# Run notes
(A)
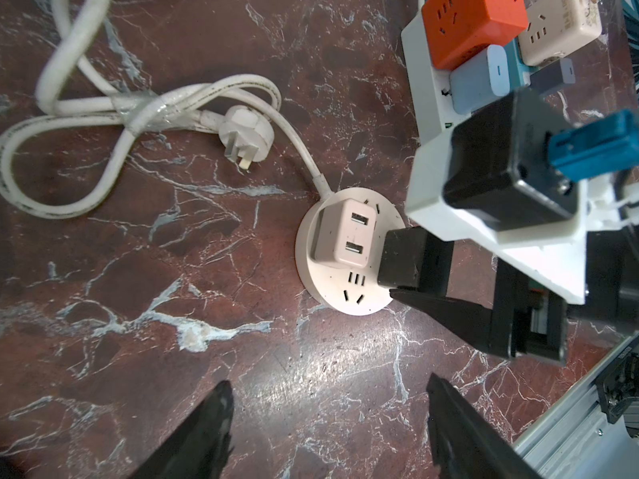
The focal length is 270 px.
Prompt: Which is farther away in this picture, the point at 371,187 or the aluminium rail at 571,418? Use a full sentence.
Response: Between the point at 371,187 and the aluminium rail at 571,418, the object deeper in the scene is the aluminium rail at 571,418.

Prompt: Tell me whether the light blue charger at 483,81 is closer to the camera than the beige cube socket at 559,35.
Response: Yes.

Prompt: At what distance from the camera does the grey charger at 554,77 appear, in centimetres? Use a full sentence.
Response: By my estimate, the grey charger at 554,77 is 30.7 cm from the camera.

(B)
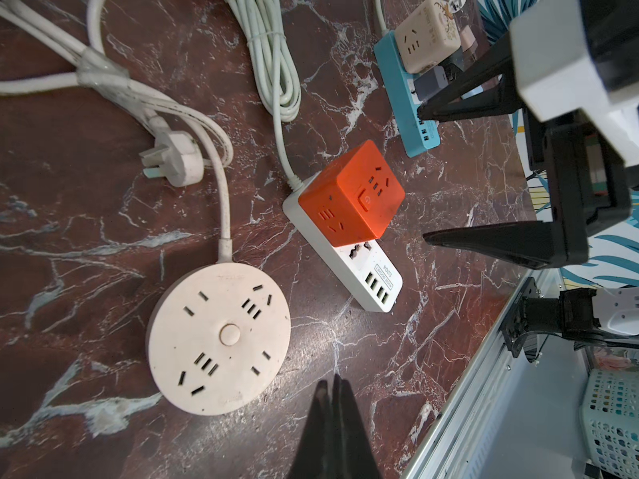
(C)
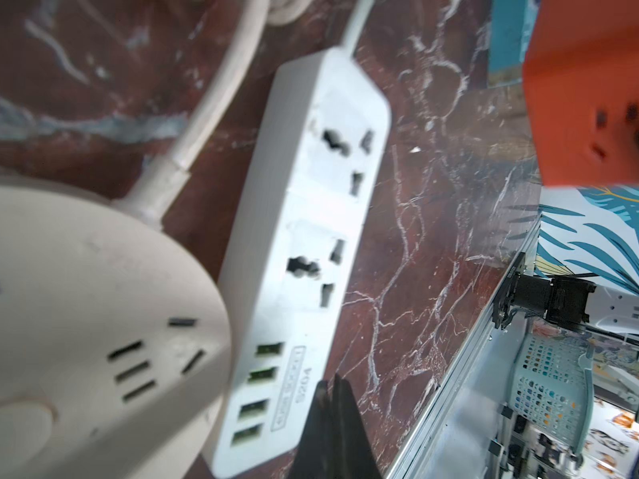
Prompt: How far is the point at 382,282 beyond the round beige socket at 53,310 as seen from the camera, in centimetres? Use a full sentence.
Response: The extra depth of the point at 382,282 over the round beige socket at 53,310 is 14.9 cm.

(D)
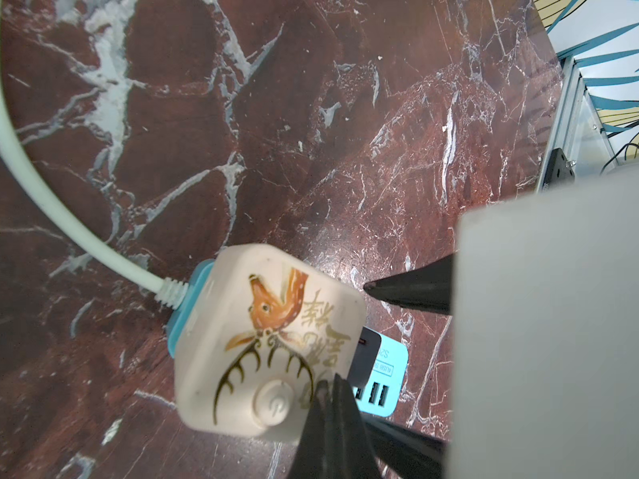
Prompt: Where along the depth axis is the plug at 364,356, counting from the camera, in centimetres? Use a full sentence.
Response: The plug at 364,356 appears at a camera distance of 14.1 cm.

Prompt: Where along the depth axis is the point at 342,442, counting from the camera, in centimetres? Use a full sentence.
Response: The distance from the camera to the point at 342,442 is 6.7 cm.

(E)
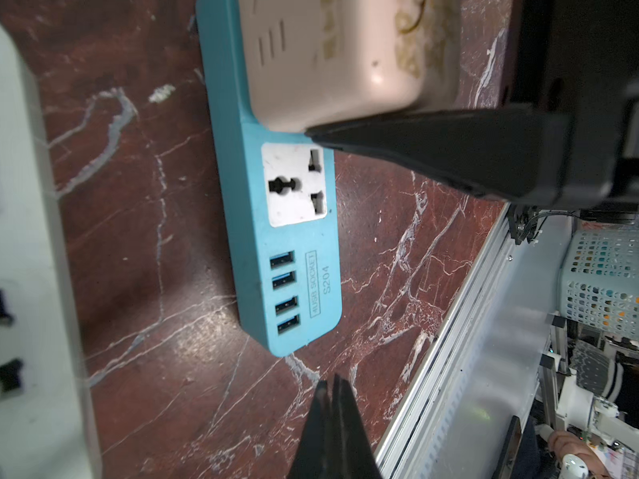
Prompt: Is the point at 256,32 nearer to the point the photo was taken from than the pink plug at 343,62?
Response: No.

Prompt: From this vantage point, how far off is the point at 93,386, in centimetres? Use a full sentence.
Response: The range from the camera to the point at 93,386 is 11.5 cm.

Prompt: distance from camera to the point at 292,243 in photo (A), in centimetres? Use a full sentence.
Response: The z-distance from the camera to the point at 292,243 in photo (A) is 23.0 cm.

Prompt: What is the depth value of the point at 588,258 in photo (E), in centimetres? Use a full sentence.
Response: The point at 588,258 in photo (E) is at a depth of 65.4 cm.

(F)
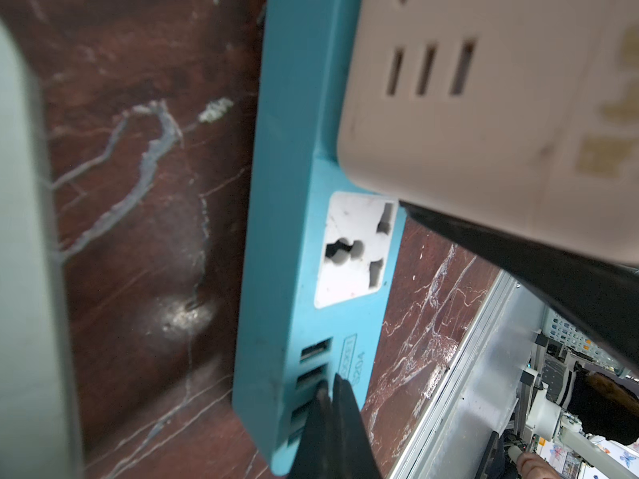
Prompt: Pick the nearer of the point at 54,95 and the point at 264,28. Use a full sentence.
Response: Checking the point at 54,95 against the point at 264,28, the one with less depth is the point at 54,95.

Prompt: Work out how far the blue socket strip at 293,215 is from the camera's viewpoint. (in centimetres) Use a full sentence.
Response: Along the camera's viewing axis, the blue socket strip at 293,215 is 7.4 cm out.

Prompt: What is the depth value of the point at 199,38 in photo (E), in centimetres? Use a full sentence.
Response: The picture puts the point at 199,38 in photo (E) at a depth of 12.0 cm.

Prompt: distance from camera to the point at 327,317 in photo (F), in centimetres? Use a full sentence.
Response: The distance between the lens and the point at 327,317 in photo (F) is 8.8 cm.

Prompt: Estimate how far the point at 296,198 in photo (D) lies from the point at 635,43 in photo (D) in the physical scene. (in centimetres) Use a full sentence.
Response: Going straight from the point at 635,43 in photo (D) to the point at 296,198 in photo (D) covers 67.9 cm.

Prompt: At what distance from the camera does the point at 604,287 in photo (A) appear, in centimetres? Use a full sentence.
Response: Looking through the camera, the point at 604,287 in photo (A) is about 11.8 cm away.

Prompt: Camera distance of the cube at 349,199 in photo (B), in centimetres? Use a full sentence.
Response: The estimated depth of the cube at 349,199 in photo (B) from the camera is 20.3 cm.

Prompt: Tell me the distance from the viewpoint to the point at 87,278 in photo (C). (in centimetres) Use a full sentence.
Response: From the lens, the point at 87,278 in photo (C) is about 6.5 cm away.

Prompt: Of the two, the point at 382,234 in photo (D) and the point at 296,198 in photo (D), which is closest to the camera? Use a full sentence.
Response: In the depth comparison of the point at 382,234 in photo (D) and the point at 296,198 in photo (D), the closer one is the point at 296,198 in photo (D).

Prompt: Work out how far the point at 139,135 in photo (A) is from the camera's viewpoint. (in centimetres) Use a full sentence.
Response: Along the camera's viewing axis, the point at 139,135 in photo (A) is 19.3 cm out.

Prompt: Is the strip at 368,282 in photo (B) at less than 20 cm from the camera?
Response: No.

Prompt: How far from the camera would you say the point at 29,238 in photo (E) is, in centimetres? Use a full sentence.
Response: In camera coordinates, the point at 29,238 in photo (E) has a depth of 7.7 cm.

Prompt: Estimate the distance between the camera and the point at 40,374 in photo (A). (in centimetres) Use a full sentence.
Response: From the lens, the point at 40,374 in photo (A) is about 16.8 cm away.

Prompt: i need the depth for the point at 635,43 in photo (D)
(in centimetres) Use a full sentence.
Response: Along the camera's viewing axis, the point at 635,43 in photo (D) is 43.8 cm out.

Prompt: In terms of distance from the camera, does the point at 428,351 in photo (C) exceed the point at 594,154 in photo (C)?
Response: Yes.

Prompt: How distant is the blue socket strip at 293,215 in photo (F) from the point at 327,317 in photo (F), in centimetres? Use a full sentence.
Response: The real-world distance between the point at 327,317 in photo (F) and the blue socket strip at 293,215 in photo (F) is approximately 3.4 cm.

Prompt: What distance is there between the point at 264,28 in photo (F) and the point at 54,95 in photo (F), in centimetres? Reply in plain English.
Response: Straight-line distance, the point at 264,28 in photo (F) to the point at 54,95 in photo (F): 5.8 cm.

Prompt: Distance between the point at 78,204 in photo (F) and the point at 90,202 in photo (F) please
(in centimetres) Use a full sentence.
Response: The Euclidean distance from the point at 78,204 in photo (F) to the point at 90,202 in photo (F) measures 0.2 cm.

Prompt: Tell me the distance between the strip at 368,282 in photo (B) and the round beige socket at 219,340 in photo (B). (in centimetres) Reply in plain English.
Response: Straight-line distance, the strip at 368,282 in photo (B) to the round beige socket at 219,340 in photo (B): 15.5 cm.

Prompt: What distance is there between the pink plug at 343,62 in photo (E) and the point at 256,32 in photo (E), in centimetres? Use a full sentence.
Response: In the real scene, the pink plug at 343,62 in photo (E) and the point at 256,32 in photo (E) are separated by 4.2 cm, point to point.

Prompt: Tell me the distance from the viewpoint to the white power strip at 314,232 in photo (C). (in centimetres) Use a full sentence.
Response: From the lens, the white power strip at 314,232 in photo (C) is about 11.0 cm away.

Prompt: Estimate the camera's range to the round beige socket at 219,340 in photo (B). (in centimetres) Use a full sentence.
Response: The camera sees the round beige socket at 219,340 in photo (B) at a depth of 19.7 cm.

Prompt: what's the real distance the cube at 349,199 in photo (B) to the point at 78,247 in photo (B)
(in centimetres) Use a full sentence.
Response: The actual distance between the cube at 349,199 in photo (B) and the point at 78,247 in photo (B) is close to 18.5 cm.

